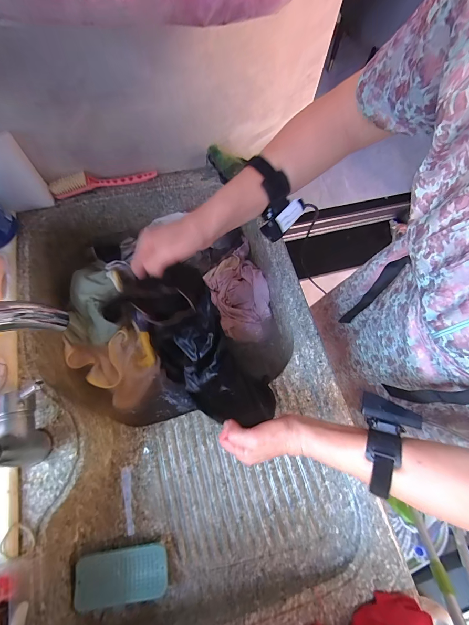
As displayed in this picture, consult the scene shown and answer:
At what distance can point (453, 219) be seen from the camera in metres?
0.245

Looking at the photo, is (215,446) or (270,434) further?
(215,446)

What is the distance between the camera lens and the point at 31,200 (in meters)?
0.595

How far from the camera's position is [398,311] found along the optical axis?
1.518ft

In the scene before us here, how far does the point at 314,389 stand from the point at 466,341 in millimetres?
304

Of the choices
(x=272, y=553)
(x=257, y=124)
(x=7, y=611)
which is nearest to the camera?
(x=7, y=611)

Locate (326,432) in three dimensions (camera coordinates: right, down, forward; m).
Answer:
(0.115, 0.151, 0.370)

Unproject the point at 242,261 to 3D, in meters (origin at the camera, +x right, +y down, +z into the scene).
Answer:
(0.020, -0.128, 0.731)

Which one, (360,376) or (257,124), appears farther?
(360,376)

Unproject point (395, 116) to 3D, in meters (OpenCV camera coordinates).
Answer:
(0.161, -0.196, 0.290)

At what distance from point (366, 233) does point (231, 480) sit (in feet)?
5.004

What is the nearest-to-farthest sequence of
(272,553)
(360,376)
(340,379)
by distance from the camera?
(272,553) → (360,376) → (340,379)

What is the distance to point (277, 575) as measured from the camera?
45.9cm

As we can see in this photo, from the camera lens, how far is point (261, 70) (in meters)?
0.522

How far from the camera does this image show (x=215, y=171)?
2.192 feet

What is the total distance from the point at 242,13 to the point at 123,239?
560mm

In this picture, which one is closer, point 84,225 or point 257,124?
point 257,124

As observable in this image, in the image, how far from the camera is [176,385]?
61.0 cm

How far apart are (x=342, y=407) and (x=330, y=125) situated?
42.9cm

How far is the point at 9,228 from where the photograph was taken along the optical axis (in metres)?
0.556

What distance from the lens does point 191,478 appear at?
0.519 m

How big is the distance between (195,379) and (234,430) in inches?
6.98

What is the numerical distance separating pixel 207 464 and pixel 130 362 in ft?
0.863
